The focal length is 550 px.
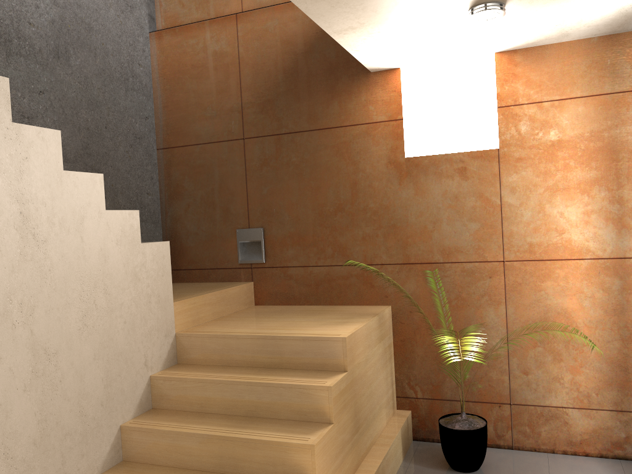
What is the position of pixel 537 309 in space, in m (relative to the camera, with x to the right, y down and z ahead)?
(1.38, 0.45, 3.42)

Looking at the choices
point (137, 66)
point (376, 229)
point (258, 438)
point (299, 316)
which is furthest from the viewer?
point (137, 66)

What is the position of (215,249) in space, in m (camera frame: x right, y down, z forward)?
(-0.78, 0.09, 4.24)

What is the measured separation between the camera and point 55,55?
3477 millimetres

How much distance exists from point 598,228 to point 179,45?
10.7ft

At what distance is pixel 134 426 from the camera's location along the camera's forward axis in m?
2.72

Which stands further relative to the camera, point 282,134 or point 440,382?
point 282,134

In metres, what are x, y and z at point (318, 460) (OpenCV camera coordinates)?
(0.01, 0.98, 2.39)

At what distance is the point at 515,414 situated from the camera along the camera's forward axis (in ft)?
11.5

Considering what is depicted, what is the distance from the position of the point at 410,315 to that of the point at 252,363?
1.22 metres

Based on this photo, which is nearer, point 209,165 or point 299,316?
point 299,316

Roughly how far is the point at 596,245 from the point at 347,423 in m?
1.84

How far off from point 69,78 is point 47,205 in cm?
156

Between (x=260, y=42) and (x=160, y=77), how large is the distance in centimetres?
90

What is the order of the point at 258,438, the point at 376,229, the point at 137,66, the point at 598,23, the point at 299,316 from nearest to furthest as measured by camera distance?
1. the point at 258,438
2. the point at 598,23
3. the point at 299,316
4. the point at 376,229
5. the point at 137,66

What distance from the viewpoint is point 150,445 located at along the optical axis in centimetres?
268

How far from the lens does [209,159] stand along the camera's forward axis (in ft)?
13.8

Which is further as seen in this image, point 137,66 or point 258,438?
point 137,66

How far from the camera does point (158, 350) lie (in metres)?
3.05

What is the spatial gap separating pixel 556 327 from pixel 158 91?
3.37 metres

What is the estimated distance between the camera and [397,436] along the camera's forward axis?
3347mm

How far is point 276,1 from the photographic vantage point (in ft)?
13.3

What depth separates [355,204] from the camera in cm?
381
